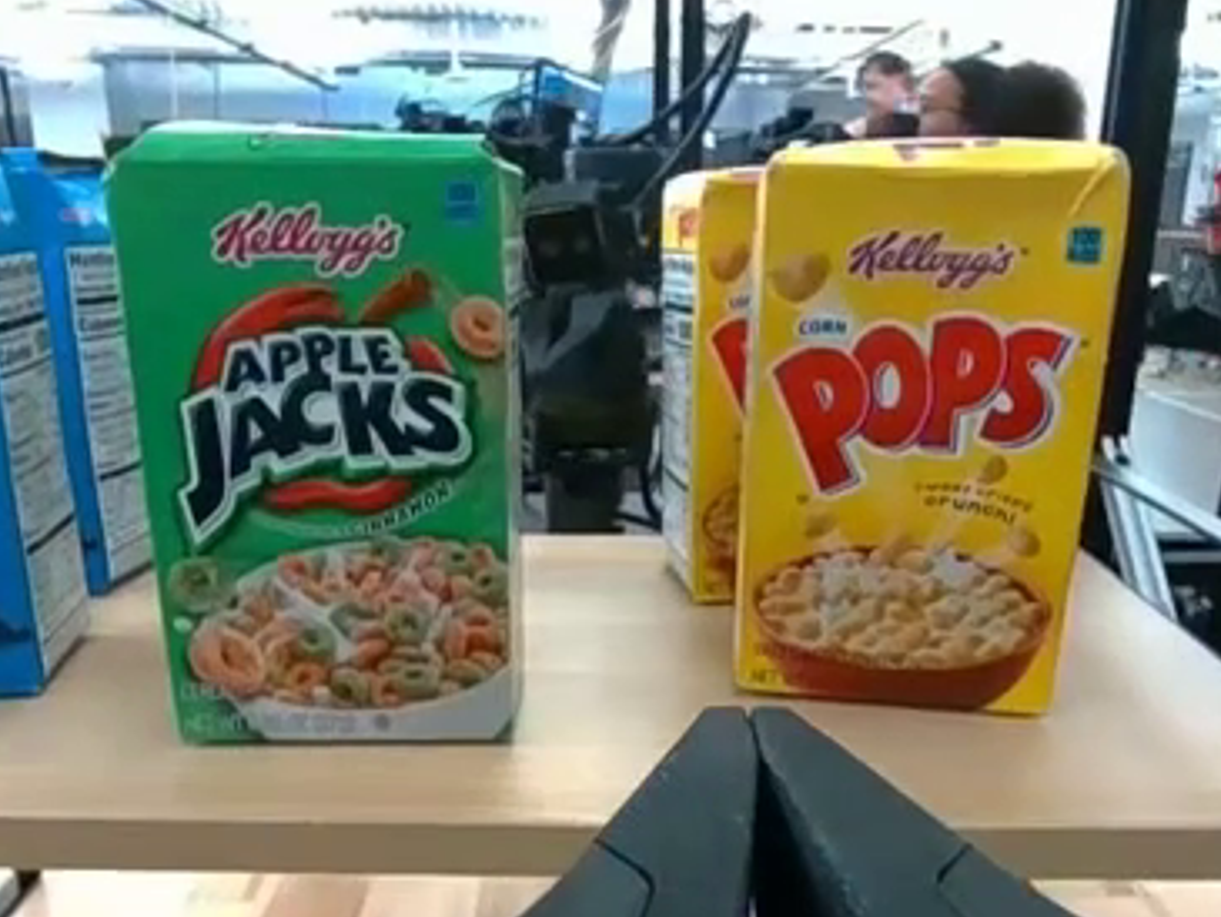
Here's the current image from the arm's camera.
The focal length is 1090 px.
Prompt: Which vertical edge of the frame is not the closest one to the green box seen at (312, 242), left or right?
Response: Right.

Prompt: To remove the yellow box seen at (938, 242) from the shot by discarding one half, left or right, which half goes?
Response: Right.

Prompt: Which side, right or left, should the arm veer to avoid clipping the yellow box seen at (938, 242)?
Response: Left.

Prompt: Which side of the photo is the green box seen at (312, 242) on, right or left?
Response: Left.

